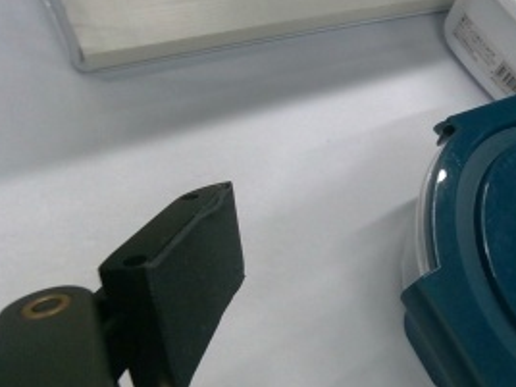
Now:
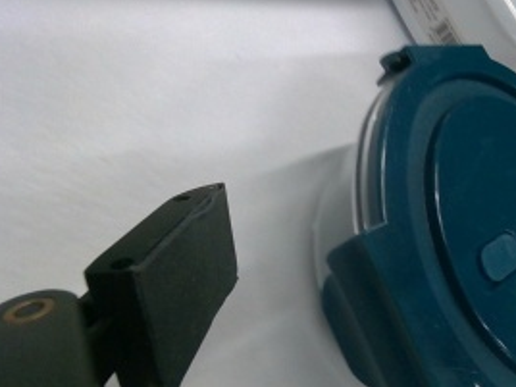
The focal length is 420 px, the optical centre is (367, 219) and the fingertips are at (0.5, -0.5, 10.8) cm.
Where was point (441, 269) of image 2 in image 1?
[493, 298]
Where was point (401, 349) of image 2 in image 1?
[462, 364]
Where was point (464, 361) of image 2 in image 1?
out of view
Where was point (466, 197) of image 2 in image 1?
[513, 233]
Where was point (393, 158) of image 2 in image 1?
[442, 215]
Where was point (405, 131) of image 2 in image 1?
[452, 189]
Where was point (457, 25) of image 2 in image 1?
[514, 65]
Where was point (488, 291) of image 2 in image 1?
out of view
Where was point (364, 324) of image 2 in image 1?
[434, 346]
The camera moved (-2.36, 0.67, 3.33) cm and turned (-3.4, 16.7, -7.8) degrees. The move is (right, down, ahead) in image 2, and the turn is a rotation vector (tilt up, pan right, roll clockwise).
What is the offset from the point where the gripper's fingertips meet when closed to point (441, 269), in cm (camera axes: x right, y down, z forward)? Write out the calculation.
Match in image 1: (493, 298)
Lens distortion: small
With the camera's turn undone = (493, 298) rotated by (3.4, -16.7, 7.8) degrees = (357, 277)
Parallax in x = 357 - 441 = -84 px
Pixels from centre = 357 - 367 = -10 px
Depth = (focal length * move right - pixels from centre * move ahead) / parallax = (420 * (-2.36) - (-10) * 3.33) / (-84) = (-991.2 - (-33.3)) / (-84) = -957.9 / (-84) = 11.4 cm
Right of the camera = (x - centre x) * depth / focal length = (441 - 367) * 11.4 / 420 = 2.0 cm
Down from the camera = (y - centre y) * depth / focal length = (269 - 219) * 11.4 / 420 = 1.4 cm
Offset = (right, down, depth) - fingertips = (2.0, 1.4, 11.4) - (0.5, -0.5, 10.8) = (1.5, 1.9, 0.6) cm
Between the fingers? no
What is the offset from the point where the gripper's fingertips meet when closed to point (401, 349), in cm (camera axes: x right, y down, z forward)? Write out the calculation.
Match in image 1: (462, 364)
Lens distortion: small
With the camera's turn undone = (462, 364) rotated by (3.4, -16.7, 7.8) degrees = (320, 337)
Parallax in x = 320 - 401 = -81 px
Pixels from centre = 320 - 367 = -47 px
Depth = (focal length * move right - pixels from centre * move ahead) / parallax = (420 * (-2.36) - (-47) * 3.33) / (-81) = (-991.2 - (-156.51)) / (-81) = -834.69 / (-81) = 10.3 cm
Right of the camera = (x - centre x) * depth / focal length = (401 - 367) * 10.3 / 420 = 0.8 cm
Down from the camera = (y - centre y) * depth / focal length = (349 - 219) * 10.3 / 420 = 3.2 cm
Offset = (right, down, depth) - fingertips = (0.8, 3.2, 10.3) - (0.5, -0.5, 10.8) = (0.3, 3.7, -0.5) cm
Between the fingers? no
